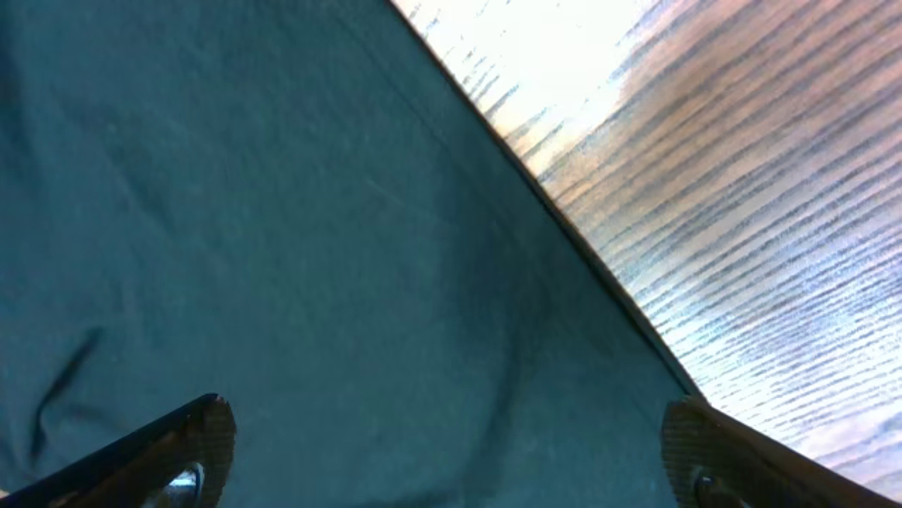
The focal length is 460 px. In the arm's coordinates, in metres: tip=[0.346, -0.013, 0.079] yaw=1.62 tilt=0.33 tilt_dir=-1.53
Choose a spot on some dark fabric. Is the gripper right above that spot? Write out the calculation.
Dark fabric: at (286, 247)
Going straight down, the gripper lands at: (524, 253)
Offset right in the image ≈ -0.110 m
Offset up in the image ≈ -0.015 m
Image right, in the arm's axes = (cos(yaw), sin(yaw)) = (cos(1.62), sin(1.62)) = (-0.049, 0.999)
Image up, in the arm's axes = (-sin(yaw), cos(yaw)) = (-0.999, -0.049)
Move = offset right * image right + offset up * image up = -0.110 * (-0.049, 0.999) + (-0.015) * (-0.999, -0.049) = (0.020, -0.109) m
New position = tip + move = (0.346, -0.013) + (0.020, -0.109) = (0.366, -0.122) m
Distance to move = sqrt(0.020^2 + (-0.109)^2) = 0.111 m
Lined up (within 0.02 m)? 0.111 >= 0.02, so no
